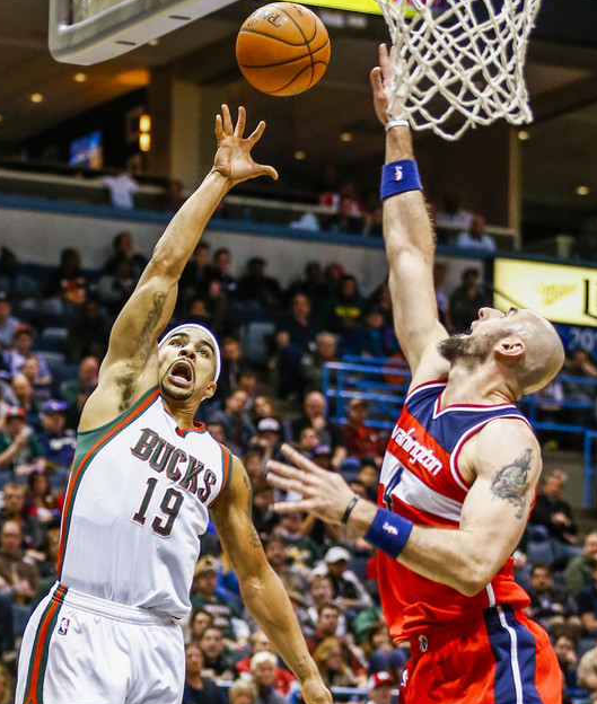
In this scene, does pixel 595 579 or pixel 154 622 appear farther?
pixel 595 579

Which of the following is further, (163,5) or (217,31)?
(217,31)

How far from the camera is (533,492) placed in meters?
4.29

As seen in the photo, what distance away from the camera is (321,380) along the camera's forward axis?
15499 millimetres

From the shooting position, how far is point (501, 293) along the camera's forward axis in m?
18.5

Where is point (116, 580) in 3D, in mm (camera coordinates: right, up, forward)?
(-604, -760, 4907)

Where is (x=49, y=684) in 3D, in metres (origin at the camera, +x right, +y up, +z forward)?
(-0.82, -1.09, 4.83)

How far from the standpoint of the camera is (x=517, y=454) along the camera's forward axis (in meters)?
4.24

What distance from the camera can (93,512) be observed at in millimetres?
4923

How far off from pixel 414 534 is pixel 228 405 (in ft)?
31.2

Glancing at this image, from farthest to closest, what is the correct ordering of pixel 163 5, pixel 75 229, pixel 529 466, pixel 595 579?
1. pixel 75 229
2. pixel 595 579
3. pixel 163 5
4. pixel 529 466

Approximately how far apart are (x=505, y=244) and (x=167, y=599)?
16193 millimetres

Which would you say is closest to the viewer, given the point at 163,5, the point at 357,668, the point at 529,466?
the point at 529,466

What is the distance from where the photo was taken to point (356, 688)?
10.3 m

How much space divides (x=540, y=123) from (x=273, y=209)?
4.99 meters

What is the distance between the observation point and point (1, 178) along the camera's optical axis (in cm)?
1794

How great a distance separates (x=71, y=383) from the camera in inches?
518

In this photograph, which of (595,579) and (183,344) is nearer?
(183,344)

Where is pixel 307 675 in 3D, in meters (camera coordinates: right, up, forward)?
(0.03, -1.16, 5.30)

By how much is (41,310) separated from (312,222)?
4.75 m

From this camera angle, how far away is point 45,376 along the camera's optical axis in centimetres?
1341

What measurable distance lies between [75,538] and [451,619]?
4.34 ft

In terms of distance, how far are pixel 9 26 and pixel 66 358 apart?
633 cm
